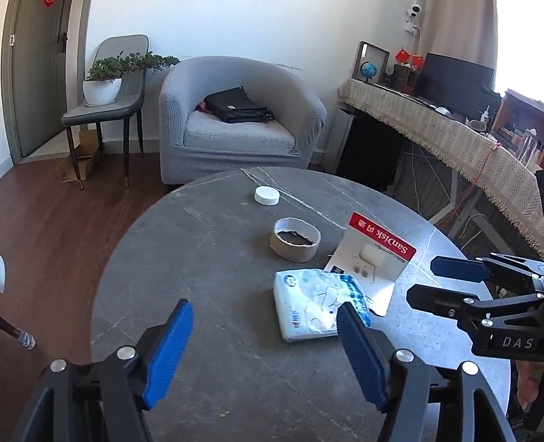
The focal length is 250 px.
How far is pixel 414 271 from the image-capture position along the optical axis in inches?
10.43

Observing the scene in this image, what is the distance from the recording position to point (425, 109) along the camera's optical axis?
876 mm

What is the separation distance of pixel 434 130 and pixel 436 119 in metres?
0.053

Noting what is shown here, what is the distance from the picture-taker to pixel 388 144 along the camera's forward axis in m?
1.492

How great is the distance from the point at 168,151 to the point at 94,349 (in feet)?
3.111

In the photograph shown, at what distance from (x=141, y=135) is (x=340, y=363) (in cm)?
160.8

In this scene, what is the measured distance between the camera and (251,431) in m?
0.112

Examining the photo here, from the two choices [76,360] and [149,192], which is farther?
[149,192]

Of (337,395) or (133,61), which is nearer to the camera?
(337,395)

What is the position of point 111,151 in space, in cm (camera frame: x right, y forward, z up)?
(-109.8, 142.3, 50.2)

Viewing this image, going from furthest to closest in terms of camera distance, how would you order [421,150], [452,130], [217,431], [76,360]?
[421,150] → [452,130] → [76,360] → [217,431]

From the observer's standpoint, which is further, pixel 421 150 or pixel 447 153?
pixel 421 150

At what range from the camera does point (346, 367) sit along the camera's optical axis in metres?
0.159

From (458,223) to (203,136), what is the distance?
4.072ft

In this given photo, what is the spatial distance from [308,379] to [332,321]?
47 millimetres

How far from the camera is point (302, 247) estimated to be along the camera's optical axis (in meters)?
0.229

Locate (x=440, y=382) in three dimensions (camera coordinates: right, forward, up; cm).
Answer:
(5.7, 5.6, -5.2)

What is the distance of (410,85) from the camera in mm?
1337

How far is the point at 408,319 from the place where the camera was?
8.04 inches

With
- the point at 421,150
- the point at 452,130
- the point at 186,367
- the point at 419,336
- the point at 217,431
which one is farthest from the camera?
the point at 421,150

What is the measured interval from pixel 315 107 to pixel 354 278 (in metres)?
0.933

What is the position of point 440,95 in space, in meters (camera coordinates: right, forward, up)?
(1.049, 1.147, 0.800)

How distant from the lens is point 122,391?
48mm
